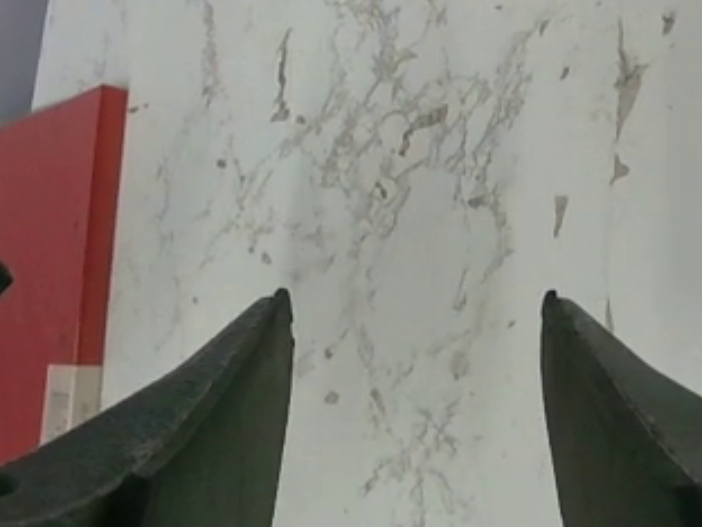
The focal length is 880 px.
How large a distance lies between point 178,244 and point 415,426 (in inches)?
9.63

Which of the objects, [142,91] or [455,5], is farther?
[142,91]

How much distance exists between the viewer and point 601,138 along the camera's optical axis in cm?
40.6

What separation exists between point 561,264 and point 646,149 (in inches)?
2.66

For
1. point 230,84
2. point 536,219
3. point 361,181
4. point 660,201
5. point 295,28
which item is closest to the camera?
point 660,201

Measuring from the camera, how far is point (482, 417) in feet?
1.439

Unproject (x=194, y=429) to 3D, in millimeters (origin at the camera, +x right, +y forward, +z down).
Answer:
(-16, 93, 17)

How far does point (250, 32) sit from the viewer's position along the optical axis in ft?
1.969

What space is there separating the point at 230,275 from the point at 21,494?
1.687 ft

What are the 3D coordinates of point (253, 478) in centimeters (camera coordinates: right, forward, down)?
(-1.2, 11.7, 2.7)

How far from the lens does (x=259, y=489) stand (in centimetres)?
12.2

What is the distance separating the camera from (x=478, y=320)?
0.446m

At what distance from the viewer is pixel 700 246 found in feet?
1.206

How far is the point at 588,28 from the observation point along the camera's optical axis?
0.416 metres

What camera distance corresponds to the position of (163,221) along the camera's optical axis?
647mm

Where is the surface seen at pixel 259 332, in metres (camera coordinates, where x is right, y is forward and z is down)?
(-0.013, 0.126, 0.009)

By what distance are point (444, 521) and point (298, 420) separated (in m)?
0.117

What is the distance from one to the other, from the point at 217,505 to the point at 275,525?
0.454m

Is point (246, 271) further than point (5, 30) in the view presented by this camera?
No

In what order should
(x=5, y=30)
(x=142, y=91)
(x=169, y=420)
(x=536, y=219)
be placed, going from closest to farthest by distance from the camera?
(x=169, y=420)
(x=536, y=219)
(x=142, y=91)
(x=5, y=30)

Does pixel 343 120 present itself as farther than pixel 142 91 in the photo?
No

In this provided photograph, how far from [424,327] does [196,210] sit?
0.221m

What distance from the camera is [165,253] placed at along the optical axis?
63.9 cm
